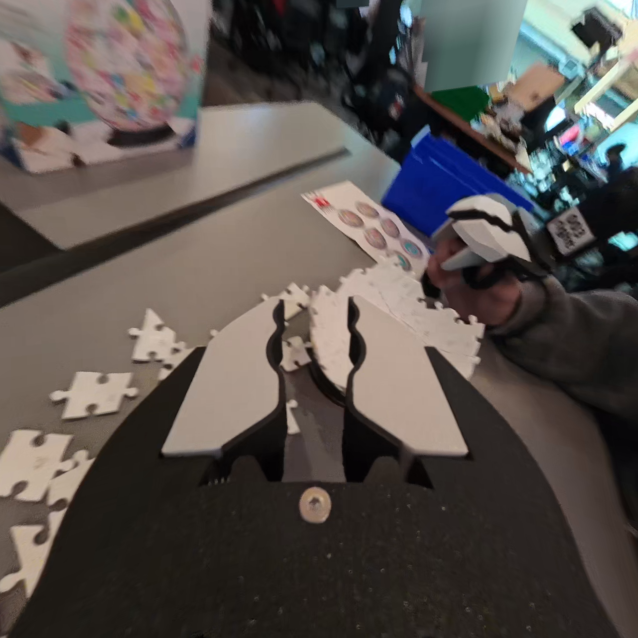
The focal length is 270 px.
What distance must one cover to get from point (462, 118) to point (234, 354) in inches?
72.61

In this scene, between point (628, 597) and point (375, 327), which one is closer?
point (375, 327)

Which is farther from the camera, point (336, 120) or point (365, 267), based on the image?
point (336, 120)

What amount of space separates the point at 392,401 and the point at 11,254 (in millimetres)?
273

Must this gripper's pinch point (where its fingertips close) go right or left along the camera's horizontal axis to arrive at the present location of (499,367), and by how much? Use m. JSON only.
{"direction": "right", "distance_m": 0.248}

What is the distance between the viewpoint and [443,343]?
0.725 feet

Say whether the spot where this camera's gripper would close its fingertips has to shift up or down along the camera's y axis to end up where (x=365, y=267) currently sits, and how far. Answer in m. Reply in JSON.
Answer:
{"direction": "up", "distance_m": 0.060}

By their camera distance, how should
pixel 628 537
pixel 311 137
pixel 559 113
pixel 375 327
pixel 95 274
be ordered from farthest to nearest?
pixel 559 113, pixel 311 137, pixel 628 537, pixel 95 274, pixel 375 327

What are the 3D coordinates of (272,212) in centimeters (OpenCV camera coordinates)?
(-5.9, -13.7, 34.5)

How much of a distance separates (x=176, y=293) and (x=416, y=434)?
22.1 centimetres

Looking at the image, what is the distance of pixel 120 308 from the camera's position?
0.200m

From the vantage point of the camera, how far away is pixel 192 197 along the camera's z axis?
29.8cm

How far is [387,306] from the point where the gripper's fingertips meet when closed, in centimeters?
12.1

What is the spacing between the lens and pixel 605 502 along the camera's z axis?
30.5 centimetres

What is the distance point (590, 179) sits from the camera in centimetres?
350.0

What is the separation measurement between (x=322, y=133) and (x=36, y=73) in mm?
488

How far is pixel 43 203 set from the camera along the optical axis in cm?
22.1

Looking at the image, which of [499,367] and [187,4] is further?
[499,367]

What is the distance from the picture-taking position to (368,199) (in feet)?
1.588

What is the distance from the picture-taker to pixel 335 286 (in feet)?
1.036

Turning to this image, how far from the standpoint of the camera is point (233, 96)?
6.868ft

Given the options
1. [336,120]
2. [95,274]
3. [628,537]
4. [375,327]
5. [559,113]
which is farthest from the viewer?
[559,113]

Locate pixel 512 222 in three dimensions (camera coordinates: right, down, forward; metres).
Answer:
(0.194, -0.097, 0.269)

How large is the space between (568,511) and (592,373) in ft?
0.661

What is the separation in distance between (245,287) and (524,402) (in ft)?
1.225

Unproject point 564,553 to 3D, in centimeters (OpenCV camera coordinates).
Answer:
(4.3, 4.1, 4.7)

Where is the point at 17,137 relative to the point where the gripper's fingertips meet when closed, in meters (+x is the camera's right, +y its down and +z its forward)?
(-0.235, -0.132, 0.066)
